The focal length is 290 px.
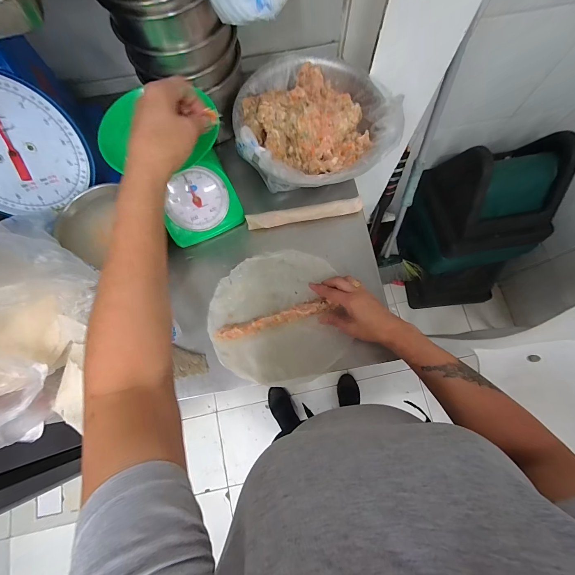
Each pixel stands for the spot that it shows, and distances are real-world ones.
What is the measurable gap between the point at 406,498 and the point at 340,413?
0.555 ft

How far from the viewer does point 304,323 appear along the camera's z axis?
1.576 feet

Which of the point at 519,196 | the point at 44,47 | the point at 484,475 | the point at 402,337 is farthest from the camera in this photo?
the point at 519,196

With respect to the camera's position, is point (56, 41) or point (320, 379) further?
point (320, 379)

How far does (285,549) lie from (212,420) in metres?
1.228

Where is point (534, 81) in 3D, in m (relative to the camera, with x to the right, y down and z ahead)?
(0.711, -0.588, 0.862)

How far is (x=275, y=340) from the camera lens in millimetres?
479

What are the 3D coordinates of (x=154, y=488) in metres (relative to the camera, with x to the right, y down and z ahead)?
(-0.089, 0.134, 0.185)

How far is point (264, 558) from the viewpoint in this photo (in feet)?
0.556

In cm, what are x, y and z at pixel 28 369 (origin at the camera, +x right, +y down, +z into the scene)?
(-32.8, 10.6, 36.0)

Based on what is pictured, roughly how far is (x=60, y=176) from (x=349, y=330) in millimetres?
534

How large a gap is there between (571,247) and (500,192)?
14.85 inches

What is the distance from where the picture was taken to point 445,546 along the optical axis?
170 millimetres

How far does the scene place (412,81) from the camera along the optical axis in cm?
58.5

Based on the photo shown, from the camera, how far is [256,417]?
1.256 meters

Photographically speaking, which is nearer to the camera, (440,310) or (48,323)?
(48,323)

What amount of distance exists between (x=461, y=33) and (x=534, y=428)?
1.996ft

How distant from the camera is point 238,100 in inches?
20.68

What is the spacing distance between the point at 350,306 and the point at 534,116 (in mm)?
1176

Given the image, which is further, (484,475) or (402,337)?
(402,337)

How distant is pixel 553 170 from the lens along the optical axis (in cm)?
93.1

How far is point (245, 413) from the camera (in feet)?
4.149

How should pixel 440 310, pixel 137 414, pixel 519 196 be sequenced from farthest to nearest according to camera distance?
pixel 440 310
pixel 519 196
pixel 137 414
